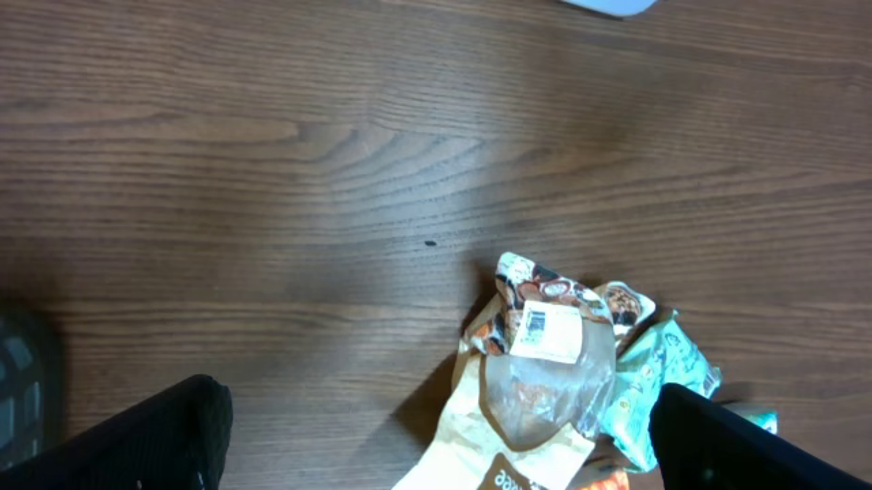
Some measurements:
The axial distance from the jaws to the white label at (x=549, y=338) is 16 cm.
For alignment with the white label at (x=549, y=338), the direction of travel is right.
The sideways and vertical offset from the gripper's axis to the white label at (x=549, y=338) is 7 cm to the right and 11 cm down.
